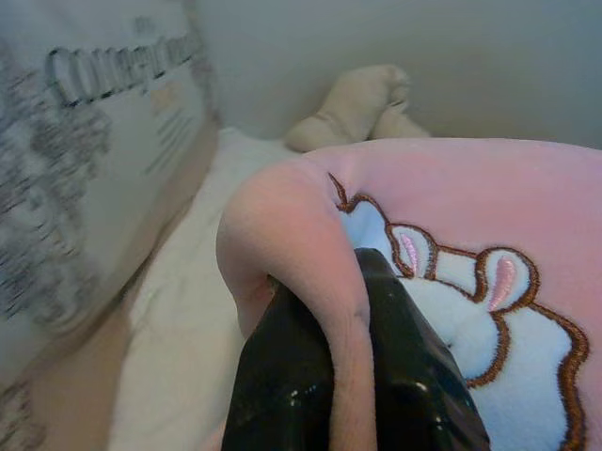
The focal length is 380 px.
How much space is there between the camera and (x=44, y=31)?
1.261 ft

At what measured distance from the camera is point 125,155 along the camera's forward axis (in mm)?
541

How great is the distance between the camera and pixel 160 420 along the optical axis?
370mm

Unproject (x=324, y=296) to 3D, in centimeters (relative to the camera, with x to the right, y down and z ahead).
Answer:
(0.3, 1.1, 6.2)

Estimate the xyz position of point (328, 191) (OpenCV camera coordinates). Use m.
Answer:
(0.007, -0.010, 0.107)

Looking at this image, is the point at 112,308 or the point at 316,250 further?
the point at 112,308

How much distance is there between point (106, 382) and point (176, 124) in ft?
1.788

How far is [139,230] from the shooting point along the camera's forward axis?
1.871 feet

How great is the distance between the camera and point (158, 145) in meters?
0.679

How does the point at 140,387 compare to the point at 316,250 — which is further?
the point at 140,387

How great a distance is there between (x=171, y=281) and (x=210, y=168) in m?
0.467

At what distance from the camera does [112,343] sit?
0.437 meters

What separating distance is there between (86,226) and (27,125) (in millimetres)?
120

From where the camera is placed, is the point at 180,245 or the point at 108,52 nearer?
the point at 108,52

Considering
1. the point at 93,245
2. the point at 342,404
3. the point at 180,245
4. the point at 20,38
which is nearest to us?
the point at 342,404

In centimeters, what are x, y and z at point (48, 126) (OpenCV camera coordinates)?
(-24.8, -9.7, 37.2)

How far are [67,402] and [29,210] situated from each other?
0.593 feet

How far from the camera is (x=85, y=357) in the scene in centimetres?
40.2

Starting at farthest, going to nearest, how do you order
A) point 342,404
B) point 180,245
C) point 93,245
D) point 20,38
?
point 180,245
point 93,245
point 20,38
point 342,404

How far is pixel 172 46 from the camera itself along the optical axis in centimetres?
81.5

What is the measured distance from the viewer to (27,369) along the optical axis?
32.0 centimetres

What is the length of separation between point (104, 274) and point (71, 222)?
86 mm

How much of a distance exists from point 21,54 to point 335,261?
1.355 ft
